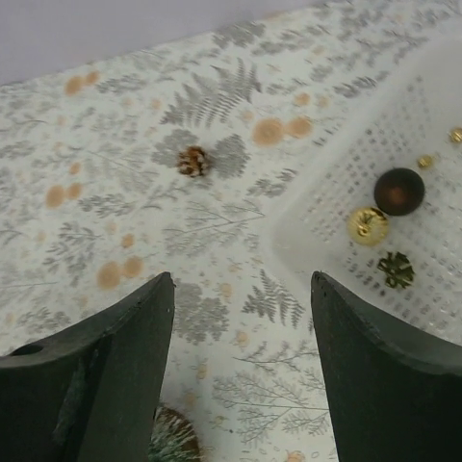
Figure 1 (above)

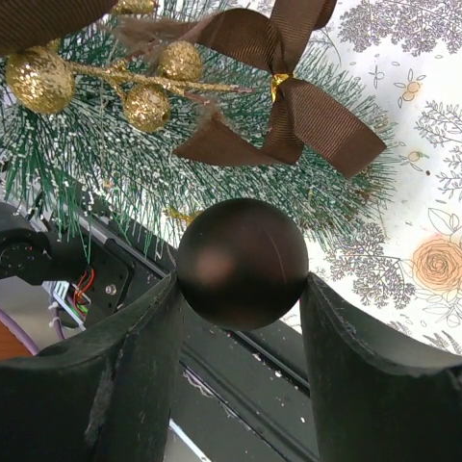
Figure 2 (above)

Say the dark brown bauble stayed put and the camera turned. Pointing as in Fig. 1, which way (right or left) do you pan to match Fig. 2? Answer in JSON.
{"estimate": "right"}
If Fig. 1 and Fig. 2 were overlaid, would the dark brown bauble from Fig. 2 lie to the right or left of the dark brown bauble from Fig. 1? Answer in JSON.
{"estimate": "left"}
